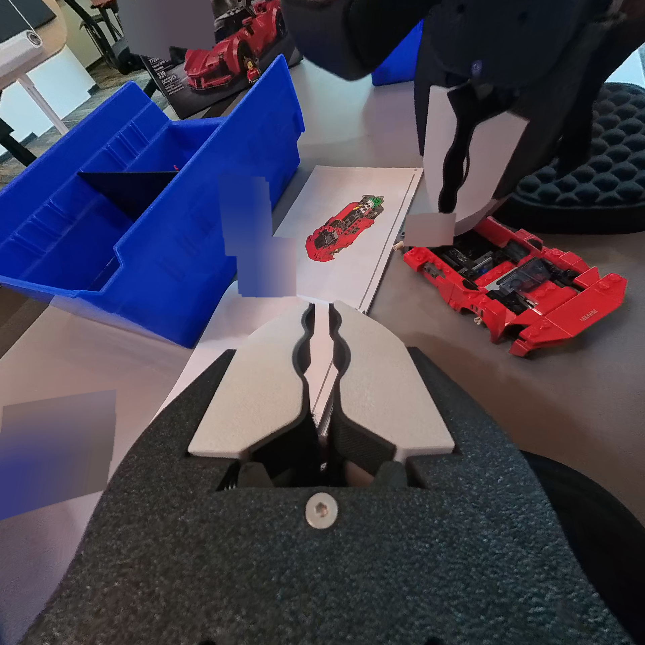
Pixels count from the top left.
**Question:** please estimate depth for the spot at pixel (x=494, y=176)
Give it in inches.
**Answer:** 5.8 in

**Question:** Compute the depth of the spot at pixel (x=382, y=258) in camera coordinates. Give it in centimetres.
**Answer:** 23.6 cm

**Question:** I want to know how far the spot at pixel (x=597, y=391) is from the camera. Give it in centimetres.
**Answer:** 15.3 cm

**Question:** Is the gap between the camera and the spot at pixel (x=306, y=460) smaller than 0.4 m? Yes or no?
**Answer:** Yes

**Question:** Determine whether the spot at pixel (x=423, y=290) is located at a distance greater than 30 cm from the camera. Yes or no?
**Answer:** No

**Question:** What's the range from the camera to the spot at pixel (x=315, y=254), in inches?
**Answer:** 10.2 in

